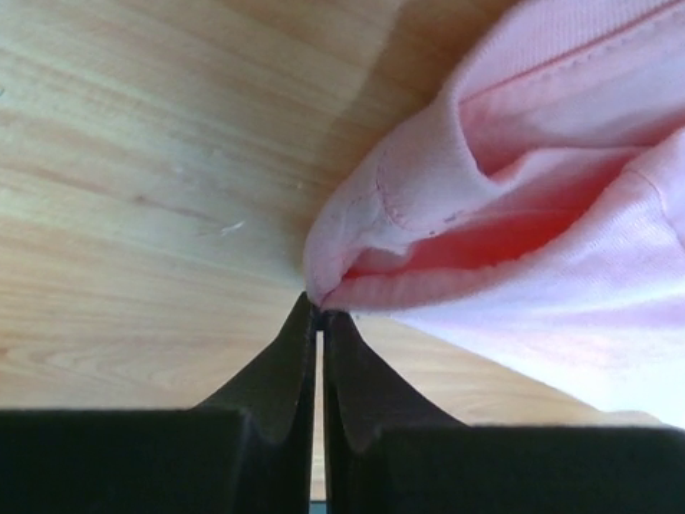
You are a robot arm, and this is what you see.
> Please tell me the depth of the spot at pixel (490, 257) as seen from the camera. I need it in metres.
0.138 metres
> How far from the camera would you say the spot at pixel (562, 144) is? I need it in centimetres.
11.6 centimetres
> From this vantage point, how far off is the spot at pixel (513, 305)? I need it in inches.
6.0 inches
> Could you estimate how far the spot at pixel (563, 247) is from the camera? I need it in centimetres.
13.3 centimetres
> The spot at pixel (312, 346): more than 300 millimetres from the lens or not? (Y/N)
N
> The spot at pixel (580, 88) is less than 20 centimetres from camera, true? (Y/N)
Y
